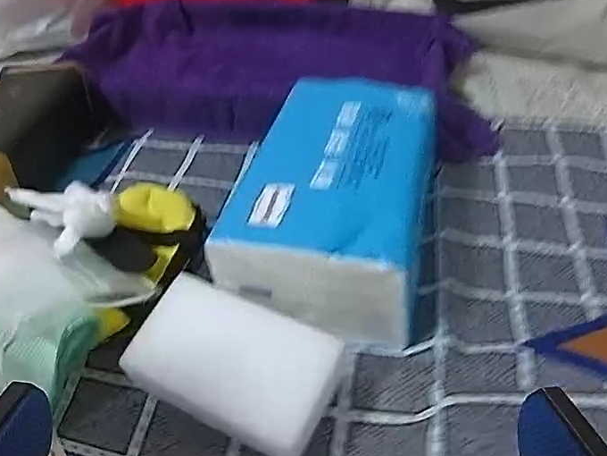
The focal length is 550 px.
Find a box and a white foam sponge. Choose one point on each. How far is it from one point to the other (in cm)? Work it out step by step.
Box: pixel (316, 232), depth ~ 23.2 cm
White foam sponge: pixel (246, 370), depth ~ 20.8 cm
Gap across the image ~ 6.0 cm
Depth gap = 23.2 - 20.8 = 2.4 cm
Total distance = sqrt(gap across the image**2 + depth gap**2) = sqrt(6.0**2 + 2.4**2) = 6.5 cm
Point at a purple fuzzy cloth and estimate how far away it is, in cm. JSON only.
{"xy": [192, 67], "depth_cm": 49.2}
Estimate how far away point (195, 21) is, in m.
0.560
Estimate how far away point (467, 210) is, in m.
0.317
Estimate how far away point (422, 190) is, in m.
0.260
